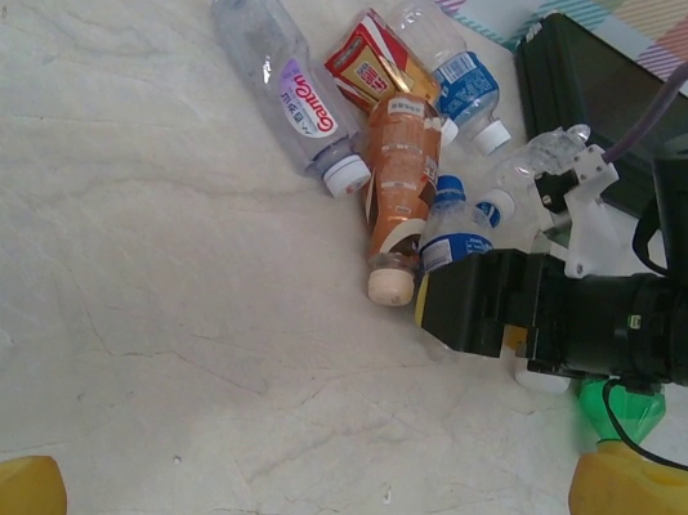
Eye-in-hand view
**Question:** Estimate the left/right move needed to align the gripper with the purple label at (293, 92).
**Answer:** 14 millimeters left

**Question:** wrist cam: the purple label at (293, 92) above or below the jaws' center line, how far
**Answer:** 43 millimeters up

**Question:** Along the approach vector, what's the offset from the TCP to the purple label at (293, 92)?
**Answer:** 314 millimeters

